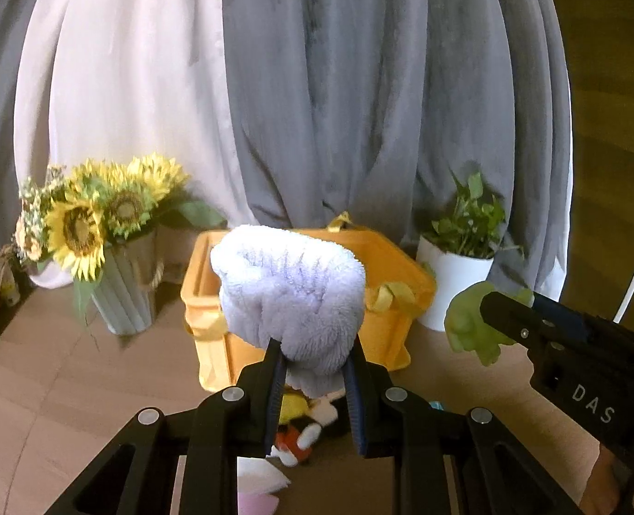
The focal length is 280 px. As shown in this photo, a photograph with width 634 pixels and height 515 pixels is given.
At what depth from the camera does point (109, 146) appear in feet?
1.197

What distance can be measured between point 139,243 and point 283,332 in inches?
12.73

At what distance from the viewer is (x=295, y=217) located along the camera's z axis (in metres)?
0.520

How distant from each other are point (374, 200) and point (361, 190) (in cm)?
3.1

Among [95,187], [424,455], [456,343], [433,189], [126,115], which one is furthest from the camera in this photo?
[433,189]

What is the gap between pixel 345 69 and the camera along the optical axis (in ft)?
1.285

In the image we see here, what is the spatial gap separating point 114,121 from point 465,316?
55.3cm

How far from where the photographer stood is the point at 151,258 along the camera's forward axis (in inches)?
14.44

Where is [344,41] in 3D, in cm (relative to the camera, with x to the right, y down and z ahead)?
(4.6, -35.6, 36.5)

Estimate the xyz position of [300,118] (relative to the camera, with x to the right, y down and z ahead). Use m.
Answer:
(-0.026, -0.220, 0.412)

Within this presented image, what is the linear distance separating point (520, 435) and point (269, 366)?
400 millimetres

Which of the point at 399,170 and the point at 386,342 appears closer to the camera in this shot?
the point at 386,342

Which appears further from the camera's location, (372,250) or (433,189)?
(433,189)

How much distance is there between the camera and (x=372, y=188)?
1.567ft

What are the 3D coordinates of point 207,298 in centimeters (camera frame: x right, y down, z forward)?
(-10.4, 3.9, 25.5)

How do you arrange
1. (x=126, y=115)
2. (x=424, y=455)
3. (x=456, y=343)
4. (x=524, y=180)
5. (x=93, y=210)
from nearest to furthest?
(x=424, y=455) → (x=456, y=343) → (x=93, y=210) → (x=126, y=115) → (x=524, y=180)

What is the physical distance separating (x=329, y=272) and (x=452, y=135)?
47.9cm

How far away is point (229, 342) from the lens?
0.288 m

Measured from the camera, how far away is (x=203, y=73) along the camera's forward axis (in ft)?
1.257

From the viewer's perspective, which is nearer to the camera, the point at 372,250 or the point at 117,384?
the point at 117,384

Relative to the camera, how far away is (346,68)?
1.290ft

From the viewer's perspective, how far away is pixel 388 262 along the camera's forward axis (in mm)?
419

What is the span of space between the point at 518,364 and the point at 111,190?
0.675m
